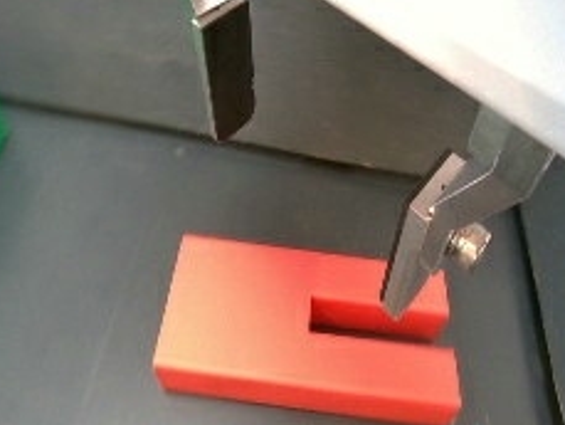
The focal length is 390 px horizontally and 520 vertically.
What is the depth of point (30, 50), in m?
0.288
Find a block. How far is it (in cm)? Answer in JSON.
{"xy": [243, 319], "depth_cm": 20.0}
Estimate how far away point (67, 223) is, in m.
0.253
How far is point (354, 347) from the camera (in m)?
0.196
